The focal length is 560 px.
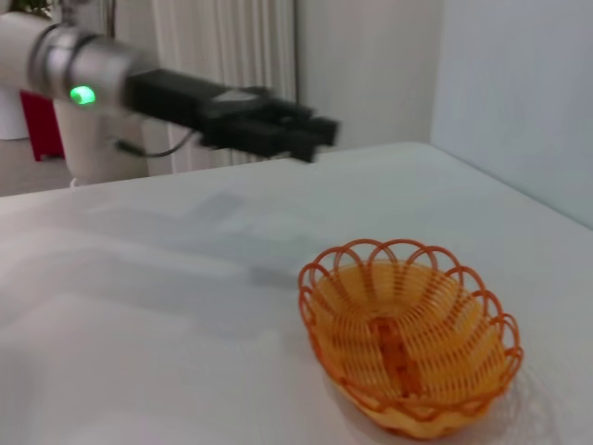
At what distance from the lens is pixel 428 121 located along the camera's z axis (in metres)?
0.883

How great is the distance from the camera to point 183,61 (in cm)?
145.7

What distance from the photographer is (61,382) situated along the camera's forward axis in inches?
14.65

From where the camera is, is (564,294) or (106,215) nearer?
(564,294)

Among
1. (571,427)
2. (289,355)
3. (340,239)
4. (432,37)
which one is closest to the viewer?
(571,427)

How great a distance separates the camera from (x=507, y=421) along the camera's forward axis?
1.070 feet

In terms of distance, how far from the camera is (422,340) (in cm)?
38.2

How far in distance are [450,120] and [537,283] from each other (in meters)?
0.350

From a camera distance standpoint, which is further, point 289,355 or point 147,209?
point 147,209

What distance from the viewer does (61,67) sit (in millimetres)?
392

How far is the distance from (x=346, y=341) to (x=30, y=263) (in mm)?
318

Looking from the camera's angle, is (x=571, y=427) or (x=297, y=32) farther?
(x=297, y=32)

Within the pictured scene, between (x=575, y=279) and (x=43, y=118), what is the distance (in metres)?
2.905

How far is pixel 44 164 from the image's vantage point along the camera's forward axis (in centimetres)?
282.6

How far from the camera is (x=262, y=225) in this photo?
581 mm

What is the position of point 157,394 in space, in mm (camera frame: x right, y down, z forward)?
(-92, 108, 358)

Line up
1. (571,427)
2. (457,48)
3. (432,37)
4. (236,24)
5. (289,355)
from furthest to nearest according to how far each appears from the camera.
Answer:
(236,24) → (432,37) → (457,48) → (289,355) → (571,427)

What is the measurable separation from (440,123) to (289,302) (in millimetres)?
437

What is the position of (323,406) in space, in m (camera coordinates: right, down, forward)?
(0.013, 0.111, 0.342)

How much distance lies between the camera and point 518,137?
0.628 meters

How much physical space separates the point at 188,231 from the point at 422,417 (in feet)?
1.141

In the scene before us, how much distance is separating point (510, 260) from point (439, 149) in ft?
1.062

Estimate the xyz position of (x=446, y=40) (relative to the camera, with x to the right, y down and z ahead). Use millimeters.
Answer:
(188, -240, 740)
